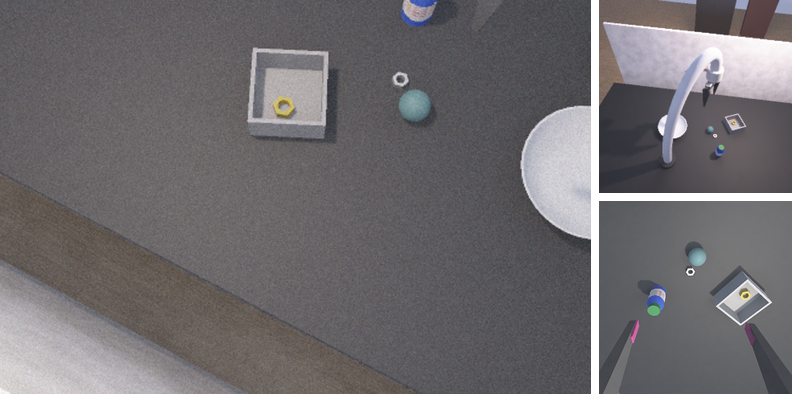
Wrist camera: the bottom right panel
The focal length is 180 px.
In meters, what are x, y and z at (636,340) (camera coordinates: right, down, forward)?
(-0.200, 0.144, 0.590)

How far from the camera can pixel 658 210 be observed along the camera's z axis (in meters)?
0.39

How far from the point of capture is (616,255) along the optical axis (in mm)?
437

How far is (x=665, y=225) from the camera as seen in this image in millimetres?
407

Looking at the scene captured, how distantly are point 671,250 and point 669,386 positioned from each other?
1.871 ft

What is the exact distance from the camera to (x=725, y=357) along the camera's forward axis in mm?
655

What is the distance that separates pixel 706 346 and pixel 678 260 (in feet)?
1.05

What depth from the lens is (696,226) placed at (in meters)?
0.41

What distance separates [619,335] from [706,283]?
33.8 centimetres

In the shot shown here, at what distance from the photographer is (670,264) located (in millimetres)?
457

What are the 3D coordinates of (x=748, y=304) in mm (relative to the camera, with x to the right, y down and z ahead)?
(155, 20, 530)

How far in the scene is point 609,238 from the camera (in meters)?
0.41

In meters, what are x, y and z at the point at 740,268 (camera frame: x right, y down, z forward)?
(0.118, -0.075, 0.474)

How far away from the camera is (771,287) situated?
50.9 cm

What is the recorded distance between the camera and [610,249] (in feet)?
1.40
